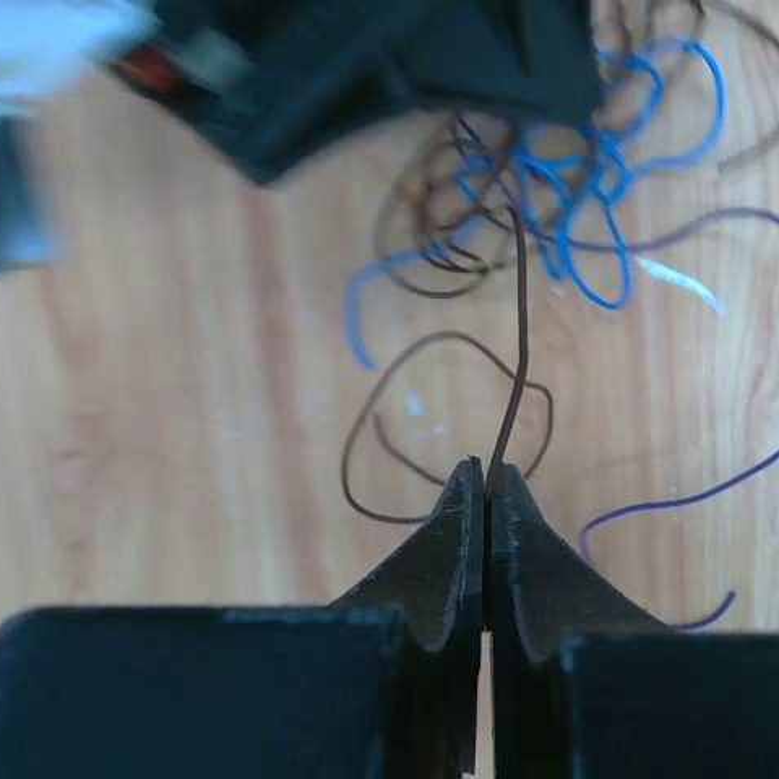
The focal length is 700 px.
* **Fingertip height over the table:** 109 millimetres
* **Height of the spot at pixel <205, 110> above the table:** 127 millimetres
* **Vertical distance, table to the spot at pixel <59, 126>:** 0 millimetres
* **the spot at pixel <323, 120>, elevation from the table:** 110 millimetres
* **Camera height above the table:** 252 millimetres
